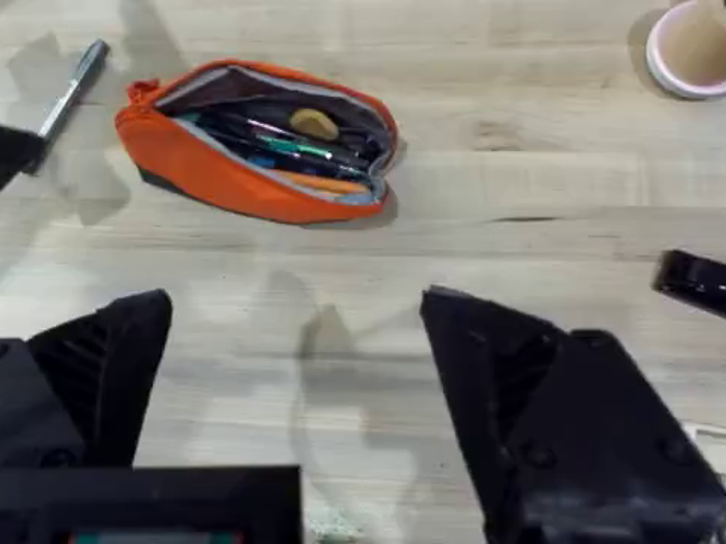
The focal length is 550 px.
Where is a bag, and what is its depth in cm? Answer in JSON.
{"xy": [256, 144], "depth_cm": 45.4}
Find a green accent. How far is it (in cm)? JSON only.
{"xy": [289, 147], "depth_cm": 44.9}
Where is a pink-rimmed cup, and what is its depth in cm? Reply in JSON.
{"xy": [698, 46], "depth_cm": 40.6}
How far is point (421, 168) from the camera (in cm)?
47.0
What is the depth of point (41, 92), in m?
0.52
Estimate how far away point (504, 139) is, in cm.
46.4
